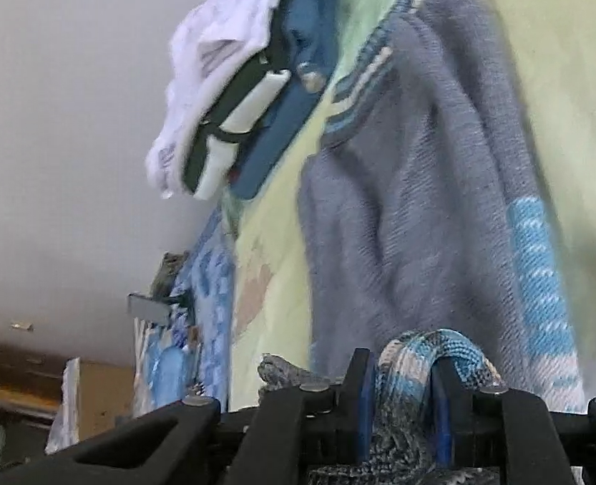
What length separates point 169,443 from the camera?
79mm

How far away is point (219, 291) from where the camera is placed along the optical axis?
800mm

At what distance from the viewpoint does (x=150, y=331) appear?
4.092 ft

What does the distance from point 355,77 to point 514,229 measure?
20.5 cm

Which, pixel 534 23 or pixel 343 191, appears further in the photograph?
pixel 343 191

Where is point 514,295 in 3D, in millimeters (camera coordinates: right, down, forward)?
(77, 19, 179)

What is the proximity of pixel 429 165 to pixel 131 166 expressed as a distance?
31.74 inches

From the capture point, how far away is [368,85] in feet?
1.123

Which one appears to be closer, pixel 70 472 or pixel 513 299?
pixel 70 472

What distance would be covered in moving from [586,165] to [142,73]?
70.4 cm

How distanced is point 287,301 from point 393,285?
22.2cm

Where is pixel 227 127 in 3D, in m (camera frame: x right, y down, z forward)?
(-0.071, -0.110, 0.510)

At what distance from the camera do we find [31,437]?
10.579ft

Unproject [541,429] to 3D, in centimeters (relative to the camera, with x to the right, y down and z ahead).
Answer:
(3.7, 3.0, 7.3)

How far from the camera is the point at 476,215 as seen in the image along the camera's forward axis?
0.670 feet

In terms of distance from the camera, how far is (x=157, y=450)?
0.249 feet

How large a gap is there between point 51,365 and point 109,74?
1795 mm

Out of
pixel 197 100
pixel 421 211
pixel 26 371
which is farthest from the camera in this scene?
pixel 26 371

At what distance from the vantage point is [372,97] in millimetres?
339

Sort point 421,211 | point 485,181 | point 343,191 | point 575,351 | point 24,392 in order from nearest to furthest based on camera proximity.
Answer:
point 575,351 → point 485,181 → point 421,211 → point 343,191 → point 24,392

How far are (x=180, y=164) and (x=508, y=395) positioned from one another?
1.751 feet

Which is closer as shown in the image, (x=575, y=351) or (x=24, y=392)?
(x=575, y=351)

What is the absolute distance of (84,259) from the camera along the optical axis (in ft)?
4.165
